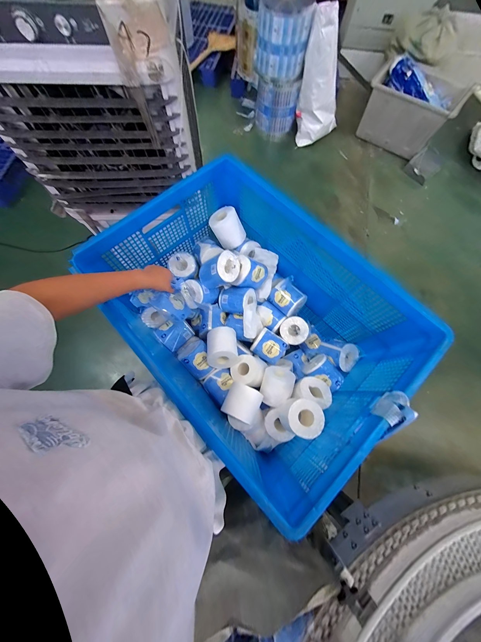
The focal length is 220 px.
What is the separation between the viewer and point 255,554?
0.587m

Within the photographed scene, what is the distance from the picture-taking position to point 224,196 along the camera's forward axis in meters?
0.762

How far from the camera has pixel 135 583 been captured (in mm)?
183

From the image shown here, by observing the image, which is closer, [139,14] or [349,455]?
[349,455]

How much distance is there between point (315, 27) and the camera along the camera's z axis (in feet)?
5.141

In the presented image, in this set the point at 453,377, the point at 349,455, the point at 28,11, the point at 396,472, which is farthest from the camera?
the point at 453,377

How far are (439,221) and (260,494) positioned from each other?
2.477 m

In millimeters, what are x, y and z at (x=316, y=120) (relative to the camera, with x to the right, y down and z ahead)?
(695, -1820, 1993)

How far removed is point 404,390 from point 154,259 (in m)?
0.803

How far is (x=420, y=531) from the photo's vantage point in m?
0.562

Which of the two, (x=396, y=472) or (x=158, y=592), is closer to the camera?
(x=158, y=592)

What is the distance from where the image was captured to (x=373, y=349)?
745 millimetres

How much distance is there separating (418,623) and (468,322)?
1.929m

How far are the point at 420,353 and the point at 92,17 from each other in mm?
1168

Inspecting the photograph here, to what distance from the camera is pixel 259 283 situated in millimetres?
828

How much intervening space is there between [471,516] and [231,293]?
88.6cm

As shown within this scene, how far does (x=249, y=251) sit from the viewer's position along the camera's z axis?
2.717 feet

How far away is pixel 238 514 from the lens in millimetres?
682

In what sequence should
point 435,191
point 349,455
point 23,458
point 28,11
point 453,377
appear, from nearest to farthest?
point 23,458
point 349,455
point 28,11
point 453,377
point 435,191

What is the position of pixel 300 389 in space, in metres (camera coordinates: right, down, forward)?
(0.197, 0.224, 0.717)

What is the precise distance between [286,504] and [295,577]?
243 millimetres

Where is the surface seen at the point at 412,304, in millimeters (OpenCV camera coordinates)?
(425, -41, 543)

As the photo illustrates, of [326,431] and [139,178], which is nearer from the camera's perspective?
[326,431]
